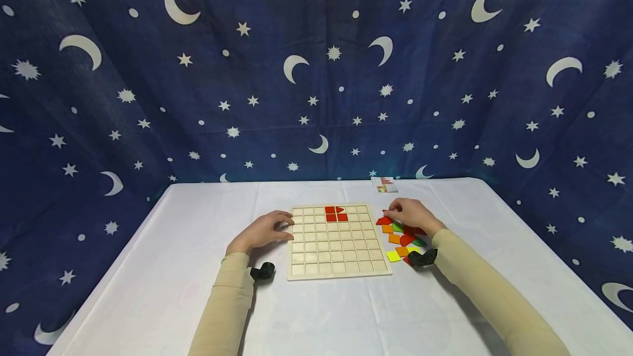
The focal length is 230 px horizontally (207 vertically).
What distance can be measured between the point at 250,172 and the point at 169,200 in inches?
9.55

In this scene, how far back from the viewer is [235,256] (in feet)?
1.426

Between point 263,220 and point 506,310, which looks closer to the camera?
point 506,310

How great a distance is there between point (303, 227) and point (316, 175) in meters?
0.218

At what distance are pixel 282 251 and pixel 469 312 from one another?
39.0 cm

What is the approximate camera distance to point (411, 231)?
580 millimetres

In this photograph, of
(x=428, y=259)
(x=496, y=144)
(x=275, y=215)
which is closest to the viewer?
(x=428, y=259)

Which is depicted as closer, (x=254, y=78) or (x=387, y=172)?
(x=254, y=78)

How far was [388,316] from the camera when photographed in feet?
1.401

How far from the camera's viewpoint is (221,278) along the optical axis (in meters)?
0.412

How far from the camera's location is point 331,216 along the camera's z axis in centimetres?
61.8

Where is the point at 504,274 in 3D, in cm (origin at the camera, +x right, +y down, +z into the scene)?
(40.1, 22.6, 48.7)

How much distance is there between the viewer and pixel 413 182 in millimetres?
736

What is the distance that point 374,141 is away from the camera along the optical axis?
698mm

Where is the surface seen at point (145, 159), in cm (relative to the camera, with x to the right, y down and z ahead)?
(-47.7, -5.8, 65.0)

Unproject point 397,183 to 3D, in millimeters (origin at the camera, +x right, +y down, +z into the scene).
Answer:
(262, 19, 731)

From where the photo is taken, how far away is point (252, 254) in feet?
1.777

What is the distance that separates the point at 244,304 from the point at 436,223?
1.350ft

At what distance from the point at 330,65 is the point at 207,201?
52.2 cm

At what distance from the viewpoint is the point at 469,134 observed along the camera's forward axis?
693mm

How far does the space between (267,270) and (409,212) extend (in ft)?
1.122

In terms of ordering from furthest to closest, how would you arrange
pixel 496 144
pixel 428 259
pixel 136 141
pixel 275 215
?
pixel 496 144 → pixel 136 141 → pixel 275 215 → pixel 428 259

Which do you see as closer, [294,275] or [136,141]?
[294,275]
